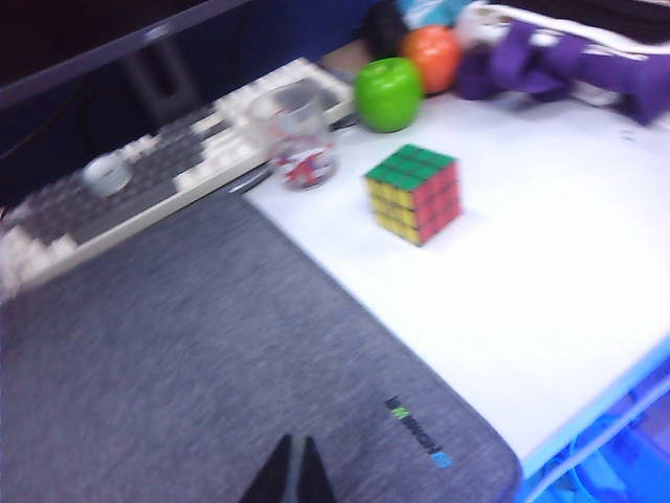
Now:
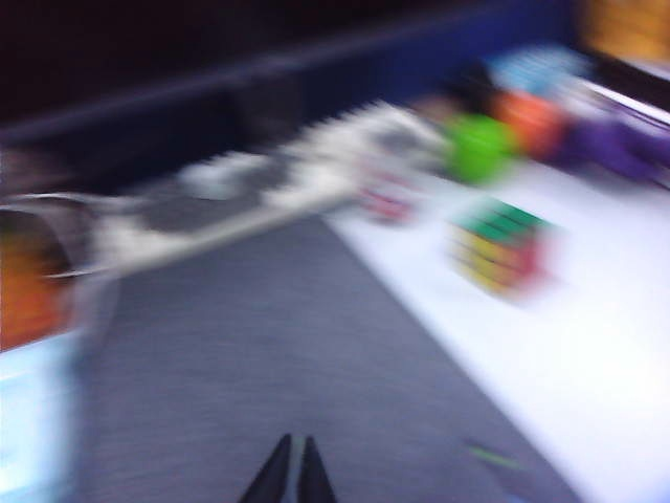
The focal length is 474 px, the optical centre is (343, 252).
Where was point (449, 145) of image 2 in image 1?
[356, 93]
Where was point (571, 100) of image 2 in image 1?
[472, 26]
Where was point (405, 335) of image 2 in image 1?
[322, 302]
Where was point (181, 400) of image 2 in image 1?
[90, 416]
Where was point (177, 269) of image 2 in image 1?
[80, 275]
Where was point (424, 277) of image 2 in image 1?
[343, 236]
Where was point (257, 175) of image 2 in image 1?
[157, 157]
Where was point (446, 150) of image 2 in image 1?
[354, 99]
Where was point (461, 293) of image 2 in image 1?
[381, 247]
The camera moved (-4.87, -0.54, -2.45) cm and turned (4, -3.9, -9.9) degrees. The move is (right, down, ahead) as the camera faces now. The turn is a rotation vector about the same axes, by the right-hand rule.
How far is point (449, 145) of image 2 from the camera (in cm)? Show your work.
Same point in image 1: (356, 93)
Lens distortion: small
With the camera's turn undone = (356, 93) rotated by (-4, 3.9, 9.9) degrees = (412, 135)
Parallax in x = 412 - 449 = -37 px
Pixels from centre = 412 - 343 = 69 px
Depth = (focal length * move right - pixels from centre * move ahead) / parallax = (474 * (-4.87) - 69 * (-2.45)) / (-37) = (-2308.38 - (-169.05)) / (-37) = -2139.33 / (-37) = 57.8 cm
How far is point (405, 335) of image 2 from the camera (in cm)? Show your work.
Same point in image 1: (322, 302)
Lens distortion: small
With the camera's turn undone = (322, 302) rotated by (-4, 3.9, 9.9) degrees = (343, 334)
Parallax in x = 343 - 405 = -62 px
Pixels from centre = 343 - 343 = 0 px
Depth = (focal length * move right - pixels from centre * move ahead) / parallax = (474 * (-4.87) - 0 * (-2.45)) / (-62) = (-2308.38 - 0) / (-62) = -2308.38 / (-62) = 37.2 cm
